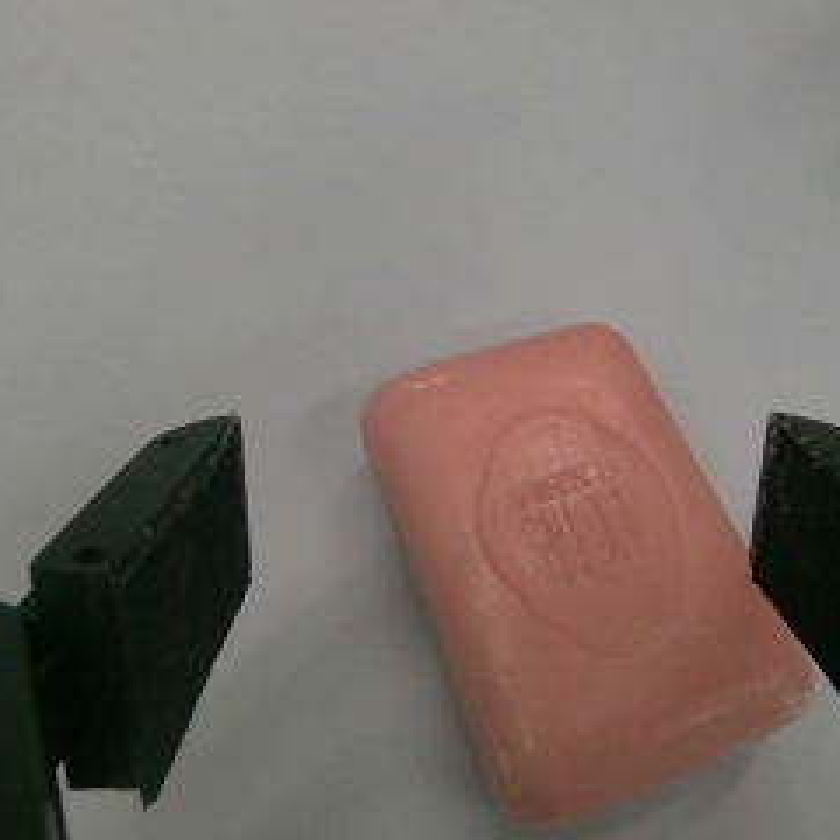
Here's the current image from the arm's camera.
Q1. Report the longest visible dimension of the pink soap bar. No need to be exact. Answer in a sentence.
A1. The true length of the pink soap bar, not its pixel size, is 0.07 m.

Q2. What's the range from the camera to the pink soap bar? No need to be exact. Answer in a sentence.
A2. From the lens, the pink soap bar is about 0.11 m away.

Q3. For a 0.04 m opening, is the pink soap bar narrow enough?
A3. no

